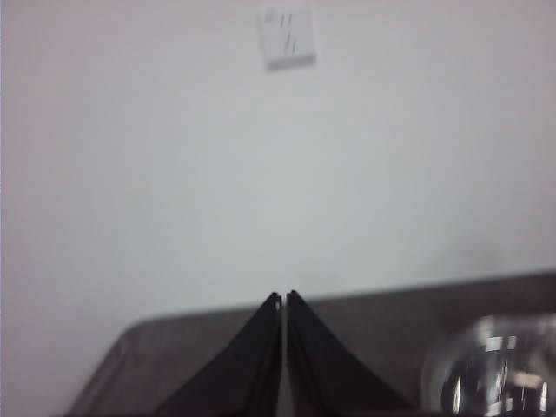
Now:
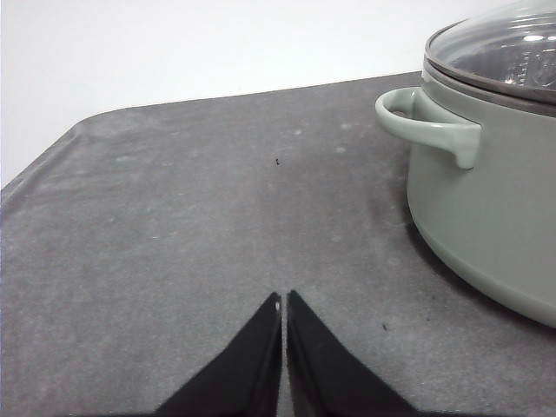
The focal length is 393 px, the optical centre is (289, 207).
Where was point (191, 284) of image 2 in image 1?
out of view
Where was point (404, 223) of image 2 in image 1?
out of view
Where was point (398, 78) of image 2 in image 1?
[401, 295]
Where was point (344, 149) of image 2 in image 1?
hidden
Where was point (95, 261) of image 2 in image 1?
out of view
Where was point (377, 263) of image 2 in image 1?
out of view
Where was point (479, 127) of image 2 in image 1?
out of view
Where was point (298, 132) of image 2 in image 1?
hidden
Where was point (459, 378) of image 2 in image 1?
out of view
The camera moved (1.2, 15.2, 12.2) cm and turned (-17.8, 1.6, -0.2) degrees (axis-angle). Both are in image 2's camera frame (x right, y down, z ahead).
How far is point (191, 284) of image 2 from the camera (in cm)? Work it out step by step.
Match in image 1: out of view, so can't triangulate
Estimated depth ≈ 31.1 cm
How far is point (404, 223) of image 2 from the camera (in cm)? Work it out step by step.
Match in image 1: out of view, so can't triangulate
Estimated depth ≈ 34.4 cm
